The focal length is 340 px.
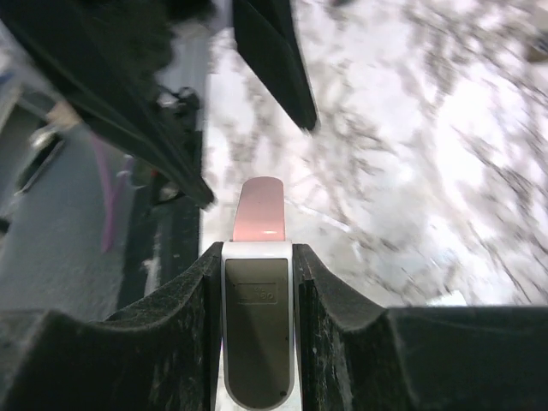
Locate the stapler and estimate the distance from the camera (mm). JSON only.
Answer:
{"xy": [257, 330], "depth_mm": 125}

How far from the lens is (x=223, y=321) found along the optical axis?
126mm

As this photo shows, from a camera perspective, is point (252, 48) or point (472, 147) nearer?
point (252, 48)

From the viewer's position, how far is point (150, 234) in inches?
17.38

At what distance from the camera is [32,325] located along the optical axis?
0.035m

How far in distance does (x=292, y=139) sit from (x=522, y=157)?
222mm

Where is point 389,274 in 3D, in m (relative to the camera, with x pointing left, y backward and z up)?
(-0.090, -0.268, -0.054)

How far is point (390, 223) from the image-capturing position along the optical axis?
0.287m

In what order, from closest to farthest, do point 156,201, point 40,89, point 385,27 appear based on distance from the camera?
point 385,27 → point 156,201 → point 40,89

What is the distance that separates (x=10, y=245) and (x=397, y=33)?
0.757m

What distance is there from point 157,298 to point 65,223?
59.0 cm

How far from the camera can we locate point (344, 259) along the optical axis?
0.293m

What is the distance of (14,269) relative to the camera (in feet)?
1.946

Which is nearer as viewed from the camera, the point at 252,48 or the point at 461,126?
the point at 252,48

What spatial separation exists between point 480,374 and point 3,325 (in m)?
0.046

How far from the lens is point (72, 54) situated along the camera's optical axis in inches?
4.35

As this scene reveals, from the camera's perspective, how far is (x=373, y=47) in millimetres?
394

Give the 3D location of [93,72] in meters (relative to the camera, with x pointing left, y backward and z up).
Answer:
(0.063, -0.115, 0.047)
